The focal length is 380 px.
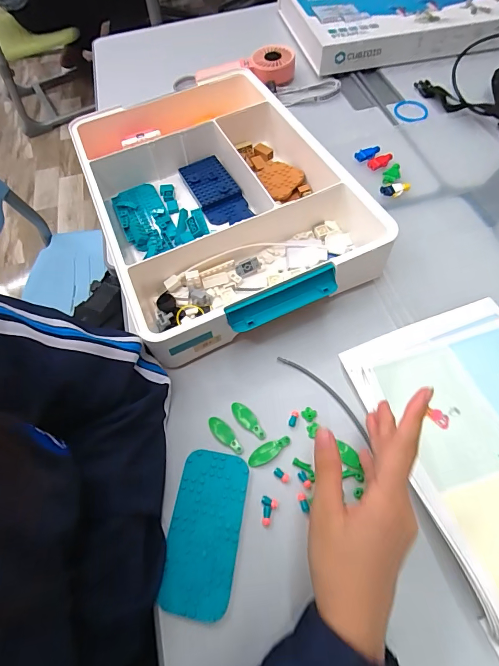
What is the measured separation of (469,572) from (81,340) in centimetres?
35.7

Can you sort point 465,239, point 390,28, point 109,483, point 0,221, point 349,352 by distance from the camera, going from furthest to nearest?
1. point 0,221
2. point 390,28
3. point 465,239
4. point 349,352
5. point 109,483

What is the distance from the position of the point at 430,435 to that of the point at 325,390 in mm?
105

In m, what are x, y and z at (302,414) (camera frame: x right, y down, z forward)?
(0.054, 0.081, 0.404)

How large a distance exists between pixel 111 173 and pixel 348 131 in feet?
1.27

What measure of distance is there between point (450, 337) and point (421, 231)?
0.16 m

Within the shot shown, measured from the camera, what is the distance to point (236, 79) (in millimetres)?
560

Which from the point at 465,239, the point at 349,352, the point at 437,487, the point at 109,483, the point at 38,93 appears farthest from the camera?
the point at 38,93

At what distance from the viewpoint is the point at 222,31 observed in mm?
848

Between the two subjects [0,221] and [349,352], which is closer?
[349,352]

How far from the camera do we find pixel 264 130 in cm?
55.9

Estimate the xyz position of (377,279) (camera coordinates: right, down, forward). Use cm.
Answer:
(16.0, -7.1, 47.5)

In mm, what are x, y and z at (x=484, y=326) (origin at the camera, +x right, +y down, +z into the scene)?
(257, -11, 425)

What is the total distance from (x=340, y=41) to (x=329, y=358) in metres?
0.59

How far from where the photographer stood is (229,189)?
0.53 meters

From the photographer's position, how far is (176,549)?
1.153 feet

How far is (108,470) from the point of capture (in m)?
0.32

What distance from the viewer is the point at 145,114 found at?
58.0 centimetres

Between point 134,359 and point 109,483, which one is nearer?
point 109,483

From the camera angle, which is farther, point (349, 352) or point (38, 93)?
point (38, 93)

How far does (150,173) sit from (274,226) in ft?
0.76

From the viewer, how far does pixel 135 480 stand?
0.33 meters

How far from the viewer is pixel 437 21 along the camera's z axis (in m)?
0.66
